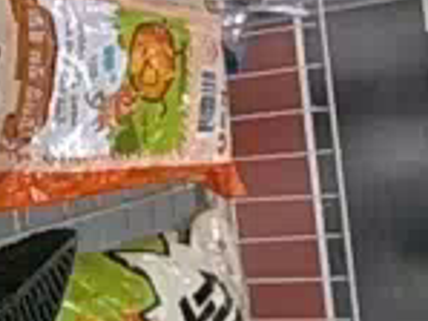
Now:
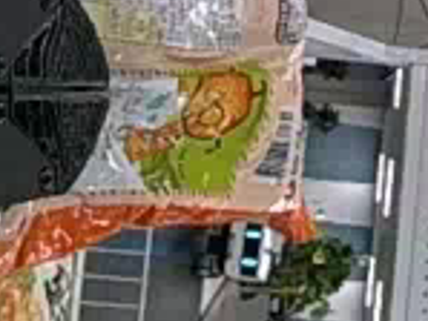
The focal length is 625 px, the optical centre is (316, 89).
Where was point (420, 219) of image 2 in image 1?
out of view
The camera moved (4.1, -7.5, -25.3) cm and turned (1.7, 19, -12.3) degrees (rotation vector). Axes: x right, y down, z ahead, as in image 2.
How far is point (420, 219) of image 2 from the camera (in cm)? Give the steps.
In image 1: out of view, so can't triangulate
Depth by eye ≈ 61.3 cm
